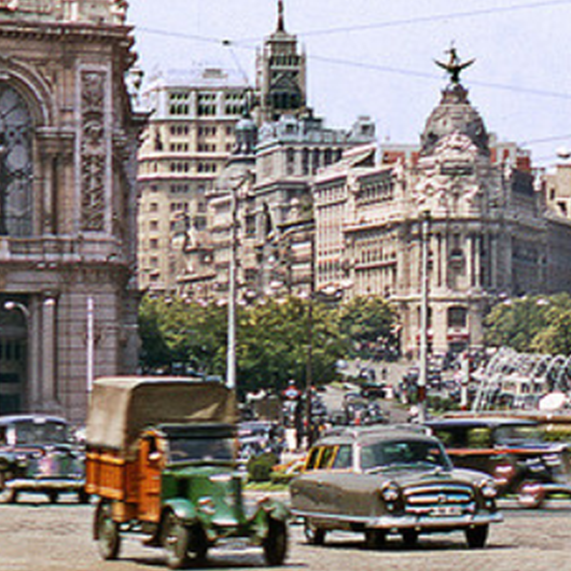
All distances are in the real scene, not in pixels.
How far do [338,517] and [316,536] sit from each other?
1323 millimetres

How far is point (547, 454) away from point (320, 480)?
1295 centimetres

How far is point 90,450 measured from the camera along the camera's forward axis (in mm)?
35653

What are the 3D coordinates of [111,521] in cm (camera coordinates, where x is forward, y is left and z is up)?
(3302, 246, -333)

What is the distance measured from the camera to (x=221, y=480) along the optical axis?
31.4m

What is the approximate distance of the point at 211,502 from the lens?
102 feet

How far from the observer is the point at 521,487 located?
47.8 metres

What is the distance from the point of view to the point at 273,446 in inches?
3136

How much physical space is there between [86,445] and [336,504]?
156 inches

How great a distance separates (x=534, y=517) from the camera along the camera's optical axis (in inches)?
1720

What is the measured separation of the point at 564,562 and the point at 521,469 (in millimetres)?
17233

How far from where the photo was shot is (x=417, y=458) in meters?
35.7

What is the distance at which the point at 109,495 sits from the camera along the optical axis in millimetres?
33769

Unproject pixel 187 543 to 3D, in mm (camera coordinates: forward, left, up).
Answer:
(30718, 1285, -3399)

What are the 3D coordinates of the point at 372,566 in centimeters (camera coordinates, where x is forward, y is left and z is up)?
(3082, -115, -372)

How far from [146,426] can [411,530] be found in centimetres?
434

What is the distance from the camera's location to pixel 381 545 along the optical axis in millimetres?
35208
